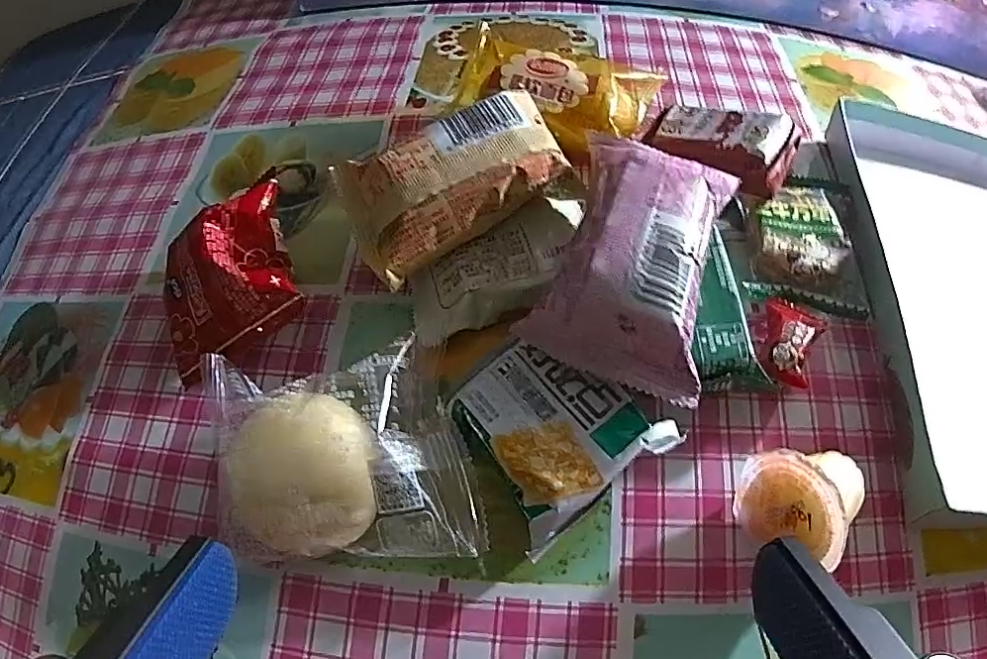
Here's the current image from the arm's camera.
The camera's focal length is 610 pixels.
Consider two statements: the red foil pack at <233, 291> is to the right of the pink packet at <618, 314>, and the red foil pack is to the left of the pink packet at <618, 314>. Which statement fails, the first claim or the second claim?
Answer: the first claim
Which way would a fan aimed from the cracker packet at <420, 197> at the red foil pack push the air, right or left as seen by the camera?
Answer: left
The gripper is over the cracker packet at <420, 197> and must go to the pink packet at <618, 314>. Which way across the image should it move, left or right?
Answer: right
